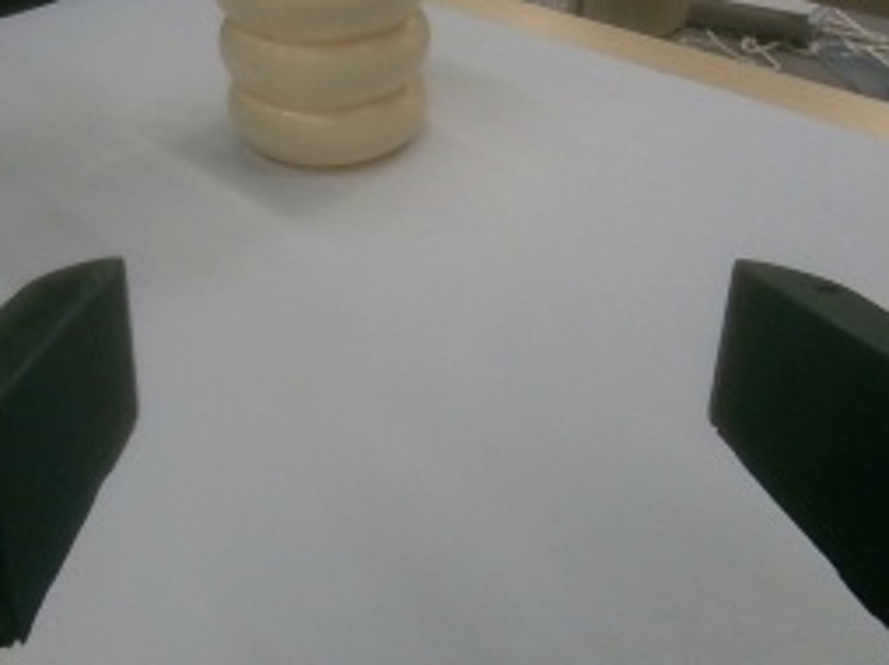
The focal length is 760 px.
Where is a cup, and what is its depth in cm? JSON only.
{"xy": [323, 40], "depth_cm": 33.1}
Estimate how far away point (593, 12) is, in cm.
179.2
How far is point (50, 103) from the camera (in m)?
0.44
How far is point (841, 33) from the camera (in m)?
2.17
